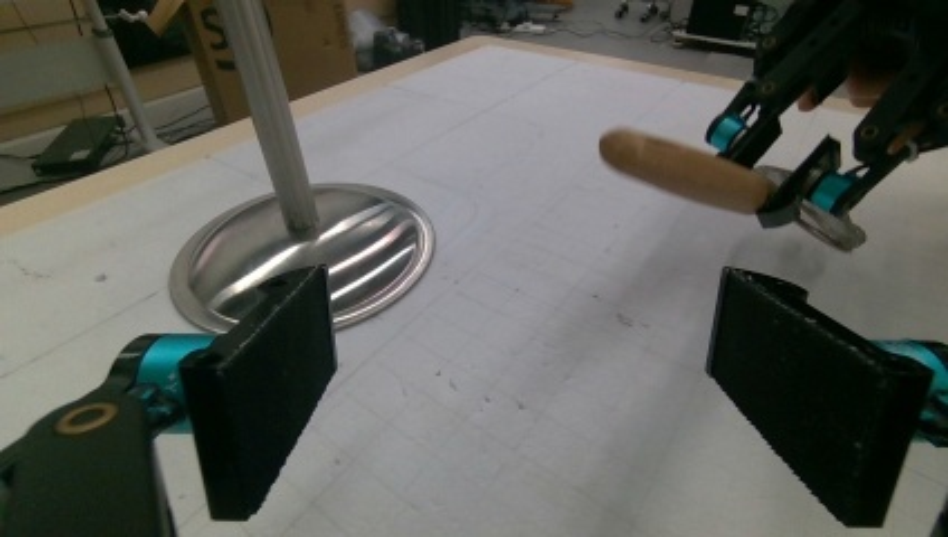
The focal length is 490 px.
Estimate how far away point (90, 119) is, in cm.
197.7
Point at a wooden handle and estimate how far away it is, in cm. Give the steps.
Location: (683, 171)
Opposite edges: (676, 192), (691, 148)
Span in the image = √((691 - 676)² + (192 - 148)²) = 46 px
Real span ≈ 1.6 cm
Distance from the camera = focal length × real span / span in the image = 490 × 1.6 / 46 = 17.0 cm
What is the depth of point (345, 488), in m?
0.18
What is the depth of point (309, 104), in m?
0.52
